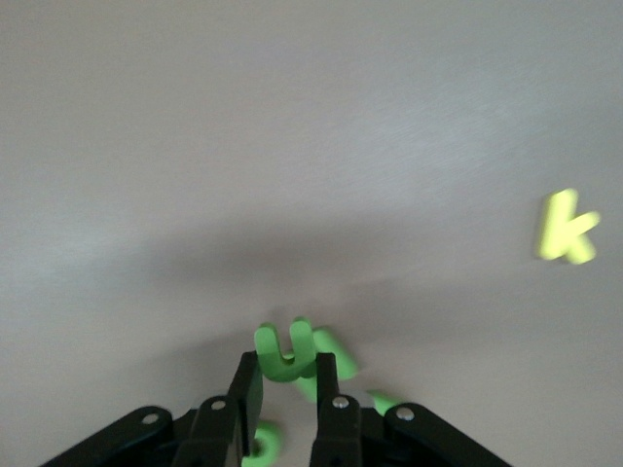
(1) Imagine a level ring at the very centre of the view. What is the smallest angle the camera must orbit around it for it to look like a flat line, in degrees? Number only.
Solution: 83
